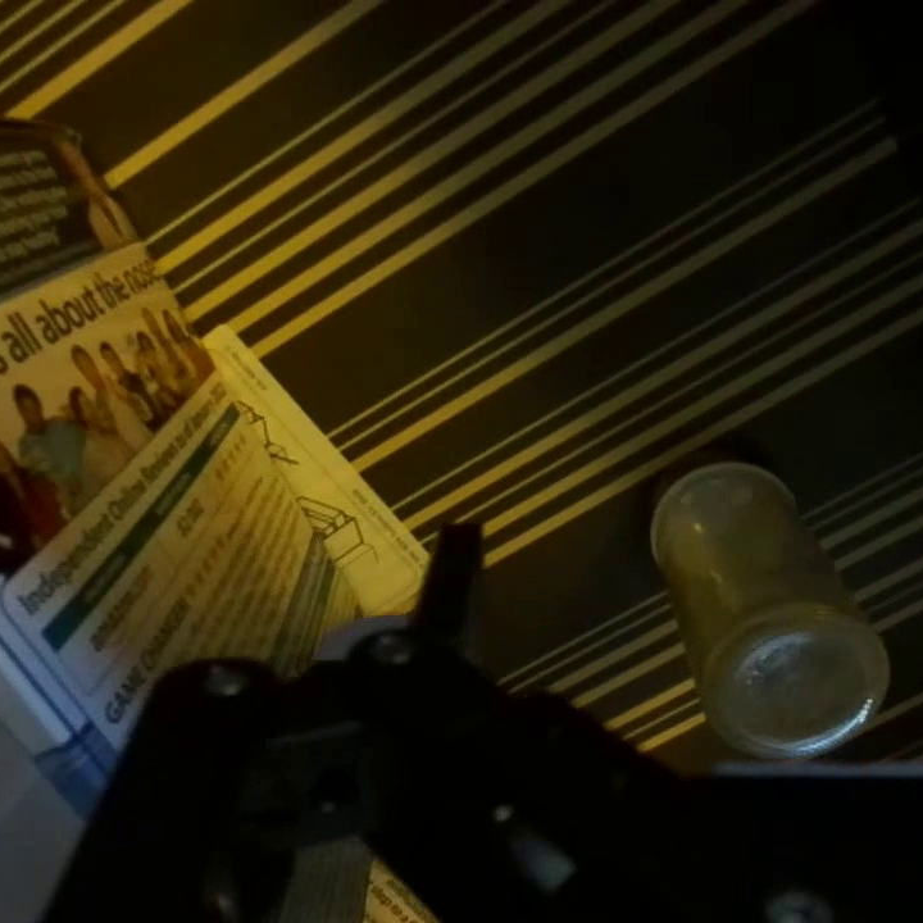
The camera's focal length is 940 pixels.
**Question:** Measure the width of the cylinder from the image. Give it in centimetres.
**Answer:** 4.1 centimeters wide.

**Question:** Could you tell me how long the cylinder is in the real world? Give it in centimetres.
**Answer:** Maybe 8.6 centimeters.

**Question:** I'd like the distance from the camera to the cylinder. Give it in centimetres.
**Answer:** About 21.8 centimeters.

